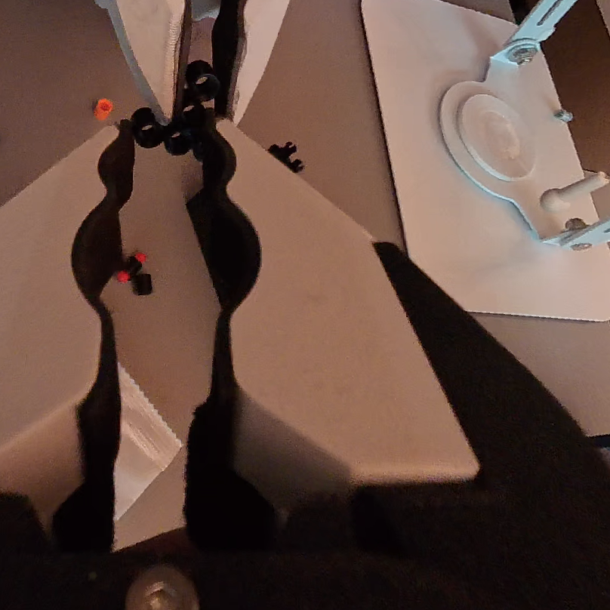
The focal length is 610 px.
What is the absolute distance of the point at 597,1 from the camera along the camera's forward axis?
563mm

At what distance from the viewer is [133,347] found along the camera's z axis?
258 millimetres

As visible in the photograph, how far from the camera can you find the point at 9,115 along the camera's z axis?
24.4cm

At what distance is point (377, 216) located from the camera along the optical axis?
13.95 inches

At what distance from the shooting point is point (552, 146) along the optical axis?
0.45m

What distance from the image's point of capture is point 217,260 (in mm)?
112

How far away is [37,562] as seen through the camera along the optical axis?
54mm

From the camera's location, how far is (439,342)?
0.283 ft

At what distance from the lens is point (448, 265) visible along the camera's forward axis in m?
0.37
